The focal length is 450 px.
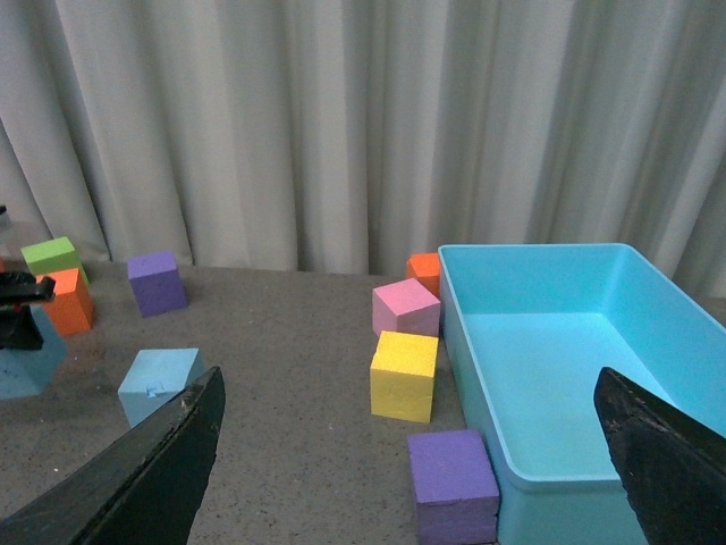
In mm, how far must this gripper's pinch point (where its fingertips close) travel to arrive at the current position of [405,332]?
413

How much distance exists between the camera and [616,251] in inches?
21.89

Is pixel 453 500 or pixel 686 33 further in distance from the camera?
pixel 686 33

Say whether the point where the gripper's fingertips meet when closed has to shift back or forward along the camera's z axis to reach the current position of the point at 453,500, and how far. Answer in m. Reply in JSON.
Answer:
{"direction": "forward", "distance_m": 0.210}

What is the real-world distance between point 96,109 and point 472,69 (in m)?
0.493

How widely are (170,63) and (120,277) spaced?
322mm

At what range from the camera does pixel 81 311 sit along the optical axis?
0.560 m

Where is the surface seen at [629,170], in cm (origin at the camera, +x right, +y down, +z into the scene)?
(34.8, -14.1, 58.8)

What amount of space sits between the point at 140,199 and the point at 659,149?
2.384 ft

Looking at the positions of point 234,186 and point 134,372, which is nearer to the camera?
point 134,372

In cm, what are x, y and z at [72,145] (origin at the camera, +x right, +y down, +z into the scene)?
(-42.2, -19.1, 64.7)

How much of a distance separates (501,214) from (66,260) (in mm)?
625

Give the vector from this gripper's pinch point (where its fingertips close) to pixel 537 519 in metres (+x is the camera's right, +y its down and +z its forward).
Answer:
(0.109, 0.140, 0.202)

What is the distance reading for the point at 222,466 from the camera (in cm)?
40.2

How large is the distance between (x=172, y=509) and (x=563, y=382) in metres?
0.483

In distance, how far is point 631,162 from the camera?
0.582 metres

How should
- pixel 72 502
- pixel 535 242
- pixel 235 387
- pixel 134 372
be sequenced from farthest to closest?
pixel 535 242
pixel 235 387
pixel 134 372
pixel 72 502

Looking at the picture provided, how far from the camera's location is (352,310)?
24.07 inches

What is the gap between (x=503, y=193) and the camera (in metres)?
0.645

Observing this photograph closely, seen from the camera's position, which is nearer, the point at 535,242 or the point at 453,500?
the point at 453,500

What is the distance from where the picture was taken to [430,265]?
589 mm

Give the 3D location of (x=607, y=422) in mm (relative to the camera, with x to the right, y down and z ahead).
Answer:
(52, 31, 96)

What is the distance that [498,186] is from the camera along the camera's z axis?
2.127ft

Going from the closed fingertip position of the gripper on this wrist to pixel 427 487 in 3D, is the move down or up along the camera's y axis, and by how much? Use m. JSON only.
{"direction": "down", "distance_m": 0.126}

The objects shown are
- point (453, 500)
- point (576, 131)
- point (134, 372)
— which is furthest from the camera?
point (576, 131)

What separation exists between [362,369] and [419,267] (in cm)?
15.9

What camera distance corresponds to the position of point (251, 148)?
606 millimetres
